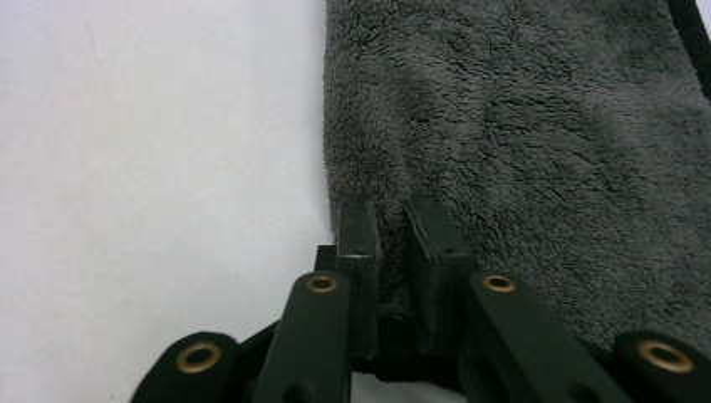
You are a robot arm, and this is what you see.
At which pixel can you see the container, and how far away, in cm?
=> I can't spot any container.
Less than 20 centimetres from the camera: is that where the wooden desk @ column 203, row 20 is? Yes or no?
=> I can't find the wooden desk in this picture.
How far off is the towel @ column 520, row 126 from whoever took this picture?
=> 11 centimetres
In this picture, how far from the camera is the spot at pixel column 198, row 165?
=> 13 centimetres
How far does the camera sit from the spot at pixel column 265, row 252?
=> 12 centimetres
